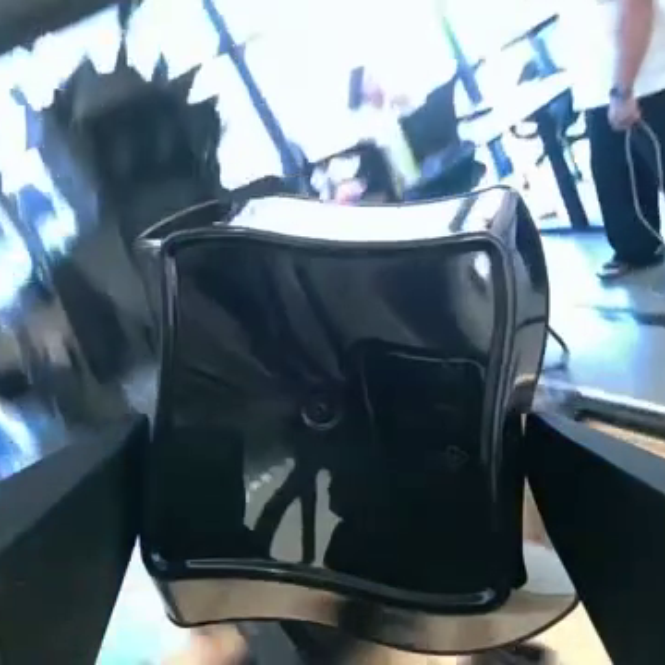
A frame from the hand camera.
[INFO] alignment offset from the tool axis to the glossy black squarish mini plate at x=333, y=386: left 0.2in, up 0.5in
